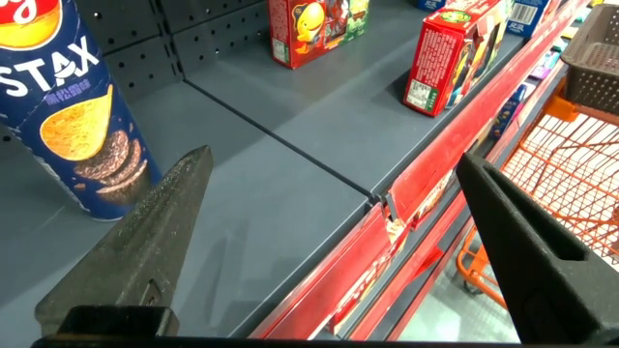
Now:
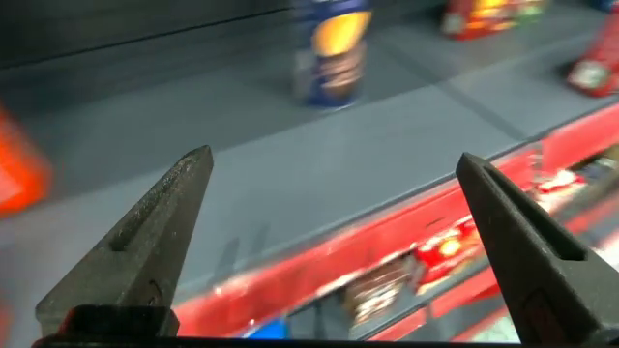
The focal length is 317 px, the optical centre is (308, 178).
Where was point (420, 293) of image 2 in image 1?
[336, 331]
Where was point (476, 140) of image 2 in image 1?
[314, 213]
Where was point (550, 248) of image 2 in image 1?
on the gripper
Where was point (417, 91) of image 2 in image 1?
[243, 153]
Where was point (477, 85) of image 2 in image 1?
[312, 127]
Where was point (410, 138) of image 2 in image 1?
[233, 234]
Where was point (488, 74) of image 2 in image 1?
[325, 109]
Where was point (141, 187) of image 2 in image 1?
out of view
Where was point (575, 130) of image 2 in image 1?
[419, 163]
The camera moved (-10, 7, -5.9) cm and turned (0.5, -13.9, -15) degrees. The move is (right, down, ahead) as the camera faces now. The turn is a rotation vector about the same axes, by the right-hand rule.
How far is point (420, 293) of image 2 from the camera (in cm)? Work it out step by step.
Match in image 1: (336, 331)
Lens distortion: small
Corrected for the turn = (336, 331) rotated by (-0.5, 13.9, 15) degrees = (372, 352)
Disparity in y = 352 - 293 = 59 px
Pixels from centre = 352 - 178 = 174 px
Depth = (focal length · move down - pixels from centre · move ahead) / disparity = (317 · 7 - 174 · (-5.9)) / 59 = (2219 - (-1026.6)) / 59 = 3245.6 / 59 = 55.0 cm
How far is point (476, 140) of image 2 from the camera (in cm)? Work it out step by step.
Match in image 1: (314, 213)
Lens distortion: small
Corrected for the turn = (314, 213) rotated by (-0.5, 13.9, 15) degrees = (382, 228)
Disparity in x = 382 - 476 = -94 px
Pixels from centre = 382 - 308 = 74 px
Depth = (focal length · move right - pixels from centre · move ahead) / disparity = (317 · (-10) - 74 · (-5.9)) / (-94) = (-3170 - (-436.6)) / (-94) = -2733.4 / (-94) = 29.1 cm
